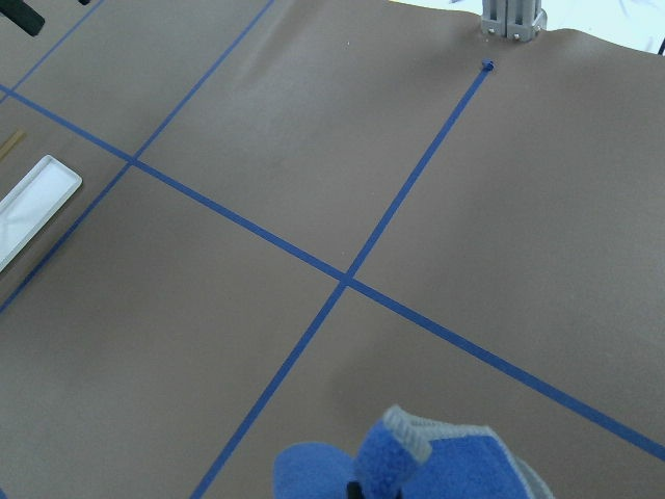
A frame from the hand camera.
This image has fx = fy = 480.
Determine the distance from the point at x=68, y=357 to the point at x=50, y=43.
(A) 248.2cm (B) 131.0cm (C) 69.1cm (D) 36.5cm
(C)
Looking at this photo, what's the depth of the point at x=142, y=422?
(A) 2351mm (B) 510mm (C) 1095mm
(B)
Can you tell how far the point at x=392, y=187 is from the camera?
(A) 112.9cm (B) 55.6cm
(B)
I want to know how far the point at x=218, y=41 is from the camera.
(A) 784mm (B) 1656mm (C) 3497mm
(A)
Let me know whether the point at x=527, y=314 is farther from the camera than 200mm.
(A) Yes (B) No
(A)
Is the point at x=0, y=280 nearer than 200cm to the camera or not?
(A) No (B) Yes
(B)
